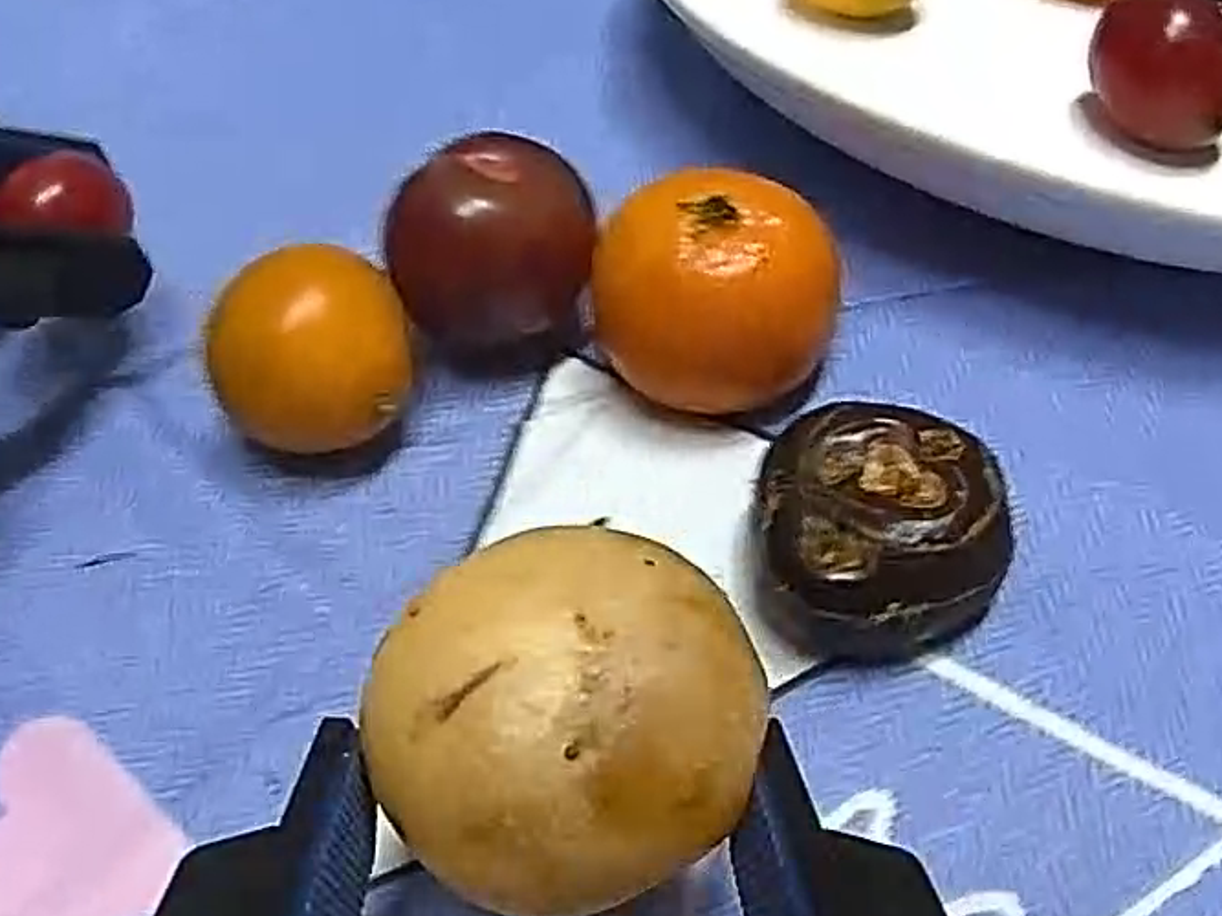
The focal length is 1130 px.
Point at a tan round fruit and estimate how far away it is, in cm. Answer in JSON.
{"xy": [563, 709], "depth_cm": 9.9}
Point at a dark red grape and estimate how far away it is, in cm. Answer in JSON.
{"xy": [491, 229], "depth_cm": 18.9}
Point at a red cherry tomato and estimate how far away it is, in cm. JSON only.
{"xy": [65, 189], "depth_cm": 19.3}
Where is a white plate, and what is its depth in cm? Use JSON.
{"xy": [960, 98], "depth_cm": 24.9}
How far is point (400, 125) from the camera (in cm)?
27.4
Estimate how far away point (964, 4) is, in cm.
28.3
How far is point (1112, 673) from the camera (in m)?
0.155
